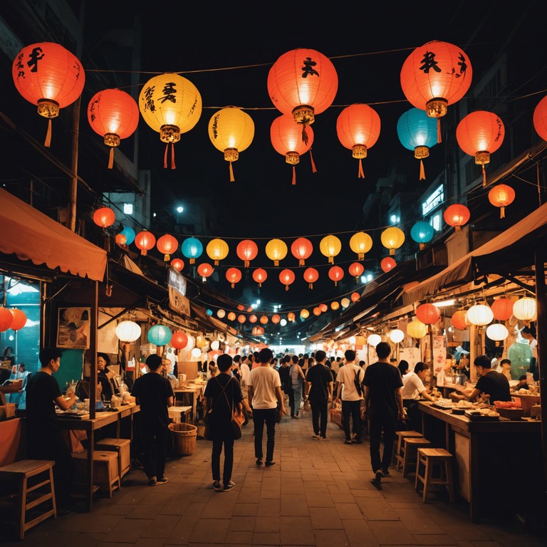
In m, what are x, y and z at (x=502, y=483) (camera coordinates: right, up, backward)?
(3.15, -2.89, -6.25)

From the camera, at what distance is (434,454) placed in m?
7.14

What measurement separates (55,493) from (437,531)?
5177mm

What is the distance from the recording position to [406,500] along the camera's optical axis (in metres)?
7.07

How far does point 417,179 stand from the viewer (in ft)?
128

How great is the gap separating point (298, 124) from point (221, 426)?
18.0 ft

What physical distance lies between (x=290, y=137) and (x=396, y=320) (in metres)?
10.1

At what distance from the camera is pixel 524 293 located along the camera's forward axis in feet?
33.2

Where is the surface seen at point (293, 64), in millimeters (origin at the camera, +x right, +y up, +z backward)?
(265, 2829, -6152)

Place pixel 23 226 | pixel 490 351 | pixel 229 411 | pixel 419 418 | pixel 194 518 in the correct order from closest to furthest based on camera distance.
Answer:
pixel 23 226
pixel 194 518
pixel 229 411
pixel 419 418
pixel 490 351

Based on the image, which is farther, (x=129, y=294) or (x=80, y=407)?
(x=129, y=294)

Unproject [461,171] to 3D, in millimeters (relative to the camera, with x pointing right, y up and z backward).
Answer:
(9745, 5307, -23609)

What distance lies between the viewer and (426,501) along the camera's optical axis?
7004mm

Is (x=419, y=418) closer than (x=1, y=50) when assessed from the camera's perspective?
Yes

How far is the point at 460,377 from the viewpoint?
14242mm

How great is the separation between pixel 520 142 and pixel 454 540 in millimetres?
17061

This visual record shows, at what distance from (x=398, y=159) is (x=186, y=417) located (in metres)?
33.7

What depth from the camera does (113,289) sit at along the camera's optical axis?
10508mm

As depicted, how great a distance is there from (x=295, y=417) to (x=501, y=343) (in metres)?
7.80

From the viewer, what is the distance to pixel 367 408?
853 cm

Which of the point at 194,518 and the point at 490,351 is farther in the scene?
the point at 490,351

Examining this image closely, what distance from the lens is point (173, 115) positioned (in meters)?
6.80

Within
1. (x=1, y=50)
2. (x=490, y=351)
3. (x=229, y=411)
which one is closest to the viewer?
(x=229, y=411)
